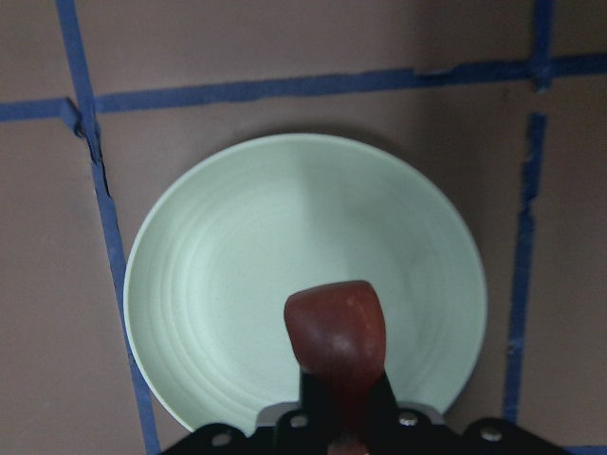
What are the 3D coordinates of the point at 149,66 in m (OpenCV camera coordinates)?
(-0.082, -0.081, 0.225)

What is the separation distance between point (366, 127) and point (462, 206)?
0.219 feet

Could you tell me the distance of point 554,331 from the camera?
0.843ft

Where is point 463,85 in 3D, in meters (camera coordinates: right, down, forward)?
(0.075, -0.070, 0.218)

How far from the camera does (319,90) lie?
0.224 m

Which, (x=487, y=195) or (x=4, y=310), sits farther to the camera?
(x=4, y=310)

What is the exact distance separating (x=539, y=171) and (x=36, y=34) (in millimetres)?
265

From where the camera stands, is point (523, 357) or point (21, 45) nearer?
point (21, 45)

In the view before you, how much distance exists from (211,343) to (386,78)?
0.180m

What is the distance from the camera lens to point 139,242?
228 mm

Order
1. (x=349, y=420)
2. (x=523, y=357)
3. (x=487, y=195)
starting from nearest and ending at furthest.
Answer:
(x=349, y=420), (x=487, y=195), (x=523, y=357)

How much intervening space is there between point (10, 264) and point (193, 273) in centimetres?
11.5

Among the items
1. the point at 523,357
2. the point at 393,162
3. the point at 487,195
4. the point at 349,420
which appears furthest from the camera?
the point at 523,357

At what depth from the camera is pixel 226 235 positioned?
0.244 meters

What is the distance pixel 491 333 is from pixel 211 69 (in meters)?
0.214

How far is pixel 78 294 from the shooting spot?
0.270 meters

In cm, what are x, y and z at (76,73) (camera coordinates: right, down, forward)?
(-12.1, -7.9, 22.7)

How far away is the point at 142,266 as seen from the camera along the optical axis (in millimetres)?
236

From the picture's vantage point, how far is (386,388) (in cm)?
12.9

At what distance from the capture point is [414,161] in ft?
0.761

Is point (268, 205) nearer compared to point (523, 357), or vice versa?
point (268, 205)

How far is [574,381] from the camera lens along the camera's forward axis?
0.266 m

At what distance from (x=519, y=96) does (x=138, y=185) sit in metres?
0.204
